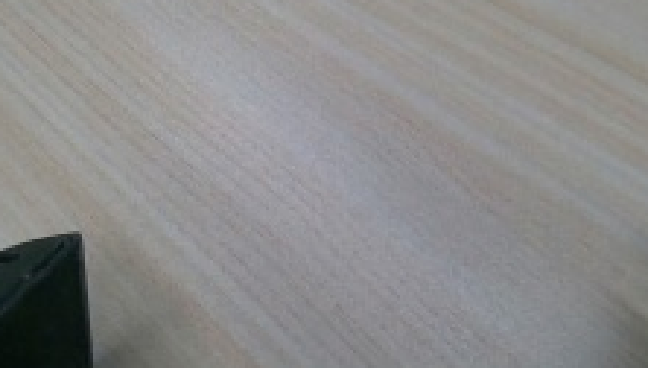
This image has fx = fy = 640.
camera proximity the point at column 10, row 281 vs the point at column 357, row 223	point at column 10, row 281
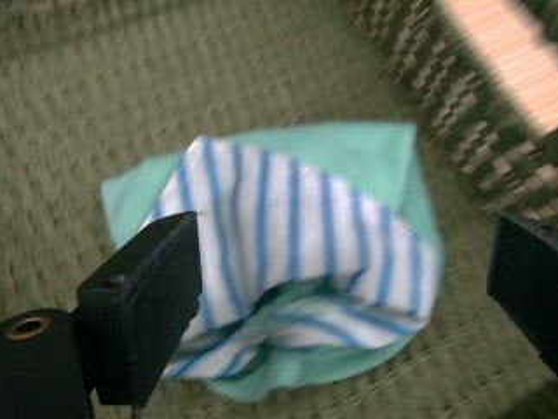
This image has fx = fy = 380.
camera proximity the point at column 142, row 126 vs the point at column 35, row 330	point at column 35, row 330
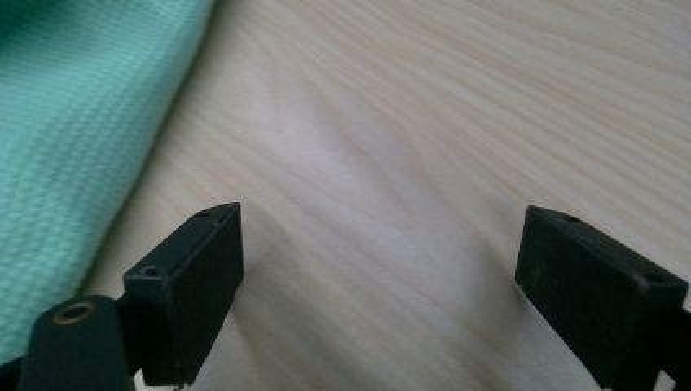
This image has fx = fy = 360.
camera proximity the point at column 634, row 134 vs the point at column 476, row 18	point at column 634, row 134
